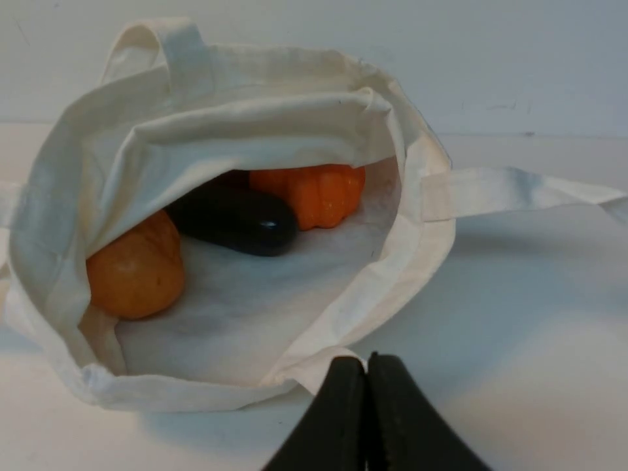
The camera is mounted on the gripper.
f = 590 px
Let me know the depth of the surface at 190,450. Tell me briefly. The surface at 190,450 has a depth from the camera of 27.4 centimetres.
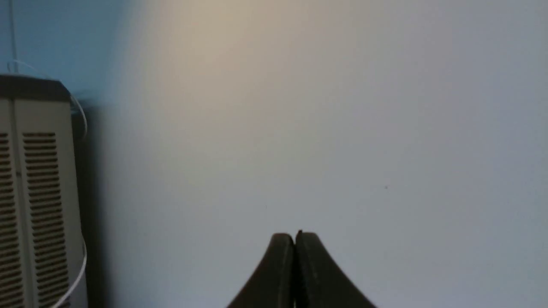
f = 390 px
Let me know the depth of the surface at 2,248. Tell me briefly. The surface at 2,248 has a depth from the camera of 33.7 centimetres.
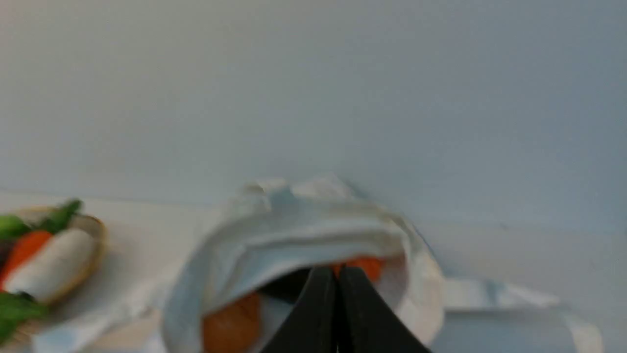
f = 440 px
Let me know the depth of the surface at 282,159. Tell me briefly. The surface at 282,159 has a depth from the camera of 59.9 centimetres.
